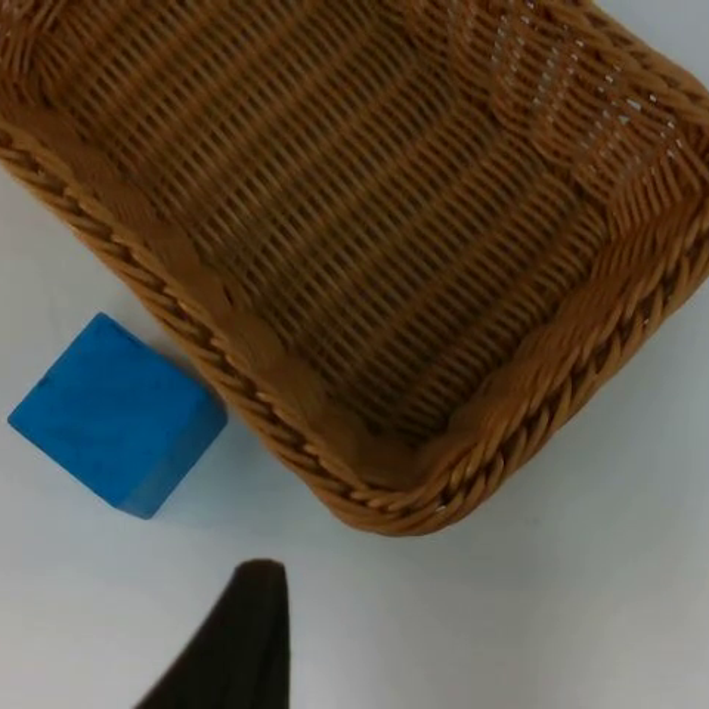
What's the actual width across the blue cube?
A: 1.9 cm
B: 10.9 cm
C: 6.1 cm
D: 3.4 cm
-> C
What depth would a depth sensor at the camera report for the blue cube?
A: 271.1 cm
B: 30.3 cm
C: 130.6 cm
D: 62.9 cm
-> B
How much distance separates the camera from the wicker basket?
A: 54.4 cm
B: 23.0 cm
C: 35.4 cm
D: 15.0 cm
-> C
